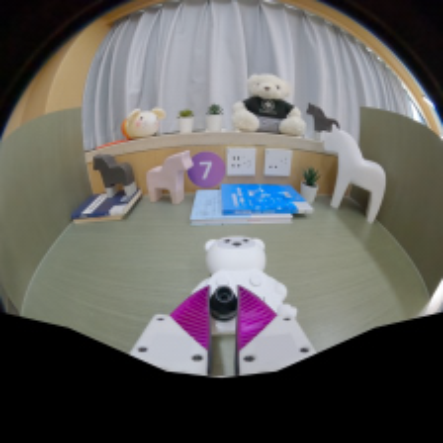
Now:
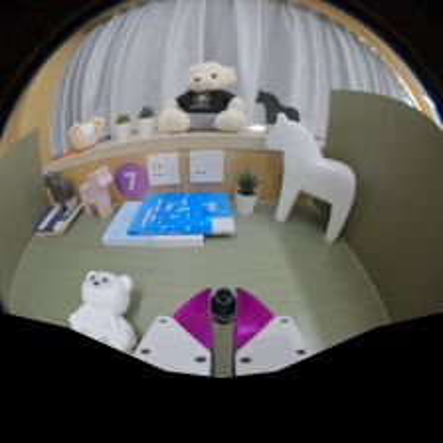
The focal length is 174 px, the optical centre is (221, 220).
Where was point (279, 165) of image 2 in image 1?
[331, 164]
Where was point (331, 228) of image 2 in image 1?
[371, 211]
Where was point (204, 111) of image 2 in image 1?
[270, 116]
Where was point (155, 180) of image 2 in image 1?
[232, 171]
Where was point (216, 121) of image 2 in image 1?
[282, 125]
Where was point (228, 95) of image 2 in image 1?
[288, 105]
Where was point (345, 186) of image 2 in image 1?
[379, 179]
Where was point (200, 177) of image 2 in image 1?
[272, 170]
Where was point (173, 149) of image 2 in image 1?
[251, 144]
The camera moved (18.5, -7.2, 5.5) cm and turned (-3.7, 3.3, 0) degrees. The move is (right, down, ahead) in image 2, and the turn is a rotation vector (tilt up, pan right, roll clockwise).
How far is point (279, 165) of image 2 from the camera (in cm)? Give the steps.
Match in image 1: (331, 164)
Lens distortion: too large to triangulate
Depth ≈ 45.4 cm
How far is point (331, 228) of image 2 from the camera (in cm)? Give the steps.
Match in image 1: (371, 211)
Lens distortion: too large to triangulate
Depth ≈ 35.1 cm
